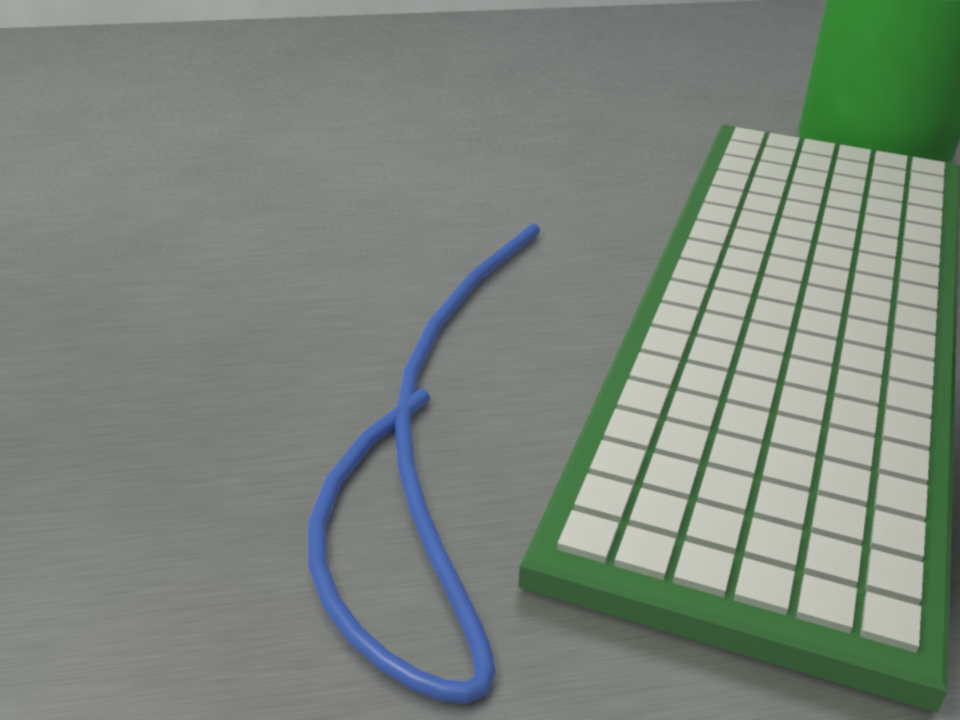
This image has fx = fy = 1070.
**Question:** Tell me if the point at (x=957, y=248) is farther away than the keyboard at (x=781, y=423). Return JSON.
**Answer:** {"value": true}

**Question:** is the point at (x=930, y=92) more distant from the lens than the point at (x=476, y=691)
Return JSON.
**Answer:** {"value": true}

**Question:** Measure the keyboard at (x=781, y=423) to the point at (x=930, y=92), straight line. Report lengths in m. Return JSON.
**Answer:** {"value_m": 0.270}

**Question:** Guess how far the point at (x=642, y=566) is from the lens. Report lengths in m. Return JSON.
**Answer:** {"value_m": 0.336}

